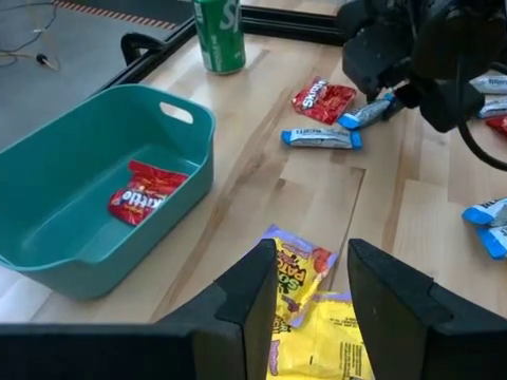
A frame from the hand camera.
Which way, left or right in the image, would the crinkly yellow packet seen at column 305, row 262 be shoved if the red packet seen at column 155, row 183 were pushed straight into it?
Right.
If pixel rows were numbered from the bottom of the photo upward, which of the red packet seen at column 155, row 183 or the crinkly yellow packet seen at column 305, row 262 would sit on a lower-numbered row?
The crinkly yellow packet.
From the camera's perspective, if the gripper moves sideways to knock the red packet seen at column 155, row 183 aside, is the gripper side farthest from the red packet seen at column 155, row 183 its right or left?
Right.
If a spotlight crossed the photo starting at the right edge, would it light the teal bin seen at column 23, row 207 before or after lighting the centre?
After.
